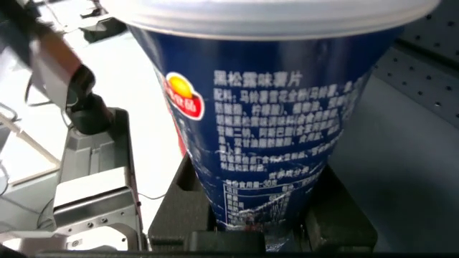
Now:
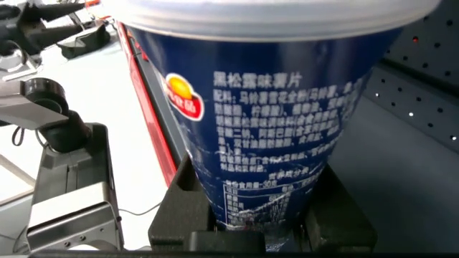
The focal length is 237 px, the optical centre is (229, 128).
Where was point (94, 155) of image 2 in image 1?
[116, 139]
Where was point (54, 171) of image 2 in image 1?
[78, 153]
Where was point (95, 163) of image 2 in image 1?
[117, 148]
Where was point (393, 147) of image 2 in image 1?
[439, 151]
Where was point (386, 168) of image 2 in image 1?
[432, 172]
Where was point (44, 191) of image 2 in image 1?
[69, 172]
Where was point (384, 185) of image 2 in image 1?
[429, 192]
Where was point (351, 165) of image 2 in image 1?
[390, 166]
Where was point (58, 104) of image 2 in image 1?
[84, 88]
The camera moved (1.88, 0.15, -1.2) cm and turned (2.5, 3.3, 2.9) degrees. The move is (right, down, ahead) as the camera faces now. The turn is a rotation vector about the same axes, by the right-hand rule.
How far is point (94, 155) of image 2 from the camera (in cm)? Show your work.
Match in image 1: (116, 139)
Lens distortion: small
Corrected for the turn = (116, 139) rotated by (-2.5, -3.3, -2.9) degrees = (99, 156)
Parallax in x = 99 − 94 = 5 px, too small to triangulate
Depth by eye ≈ 52.7 cm
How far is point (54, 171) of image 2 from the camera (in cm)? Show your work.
Match in image 1: (78, 153)
Lens distortion: small
Corrected for the turn = (78, 153) rotated by (-2.5, -3.3, -2.9) degrees = (59, 173)
Parallax in x = 59 − 54 = 5 px, too small to triangulate
Depth by eye ≈ 49.7 cm
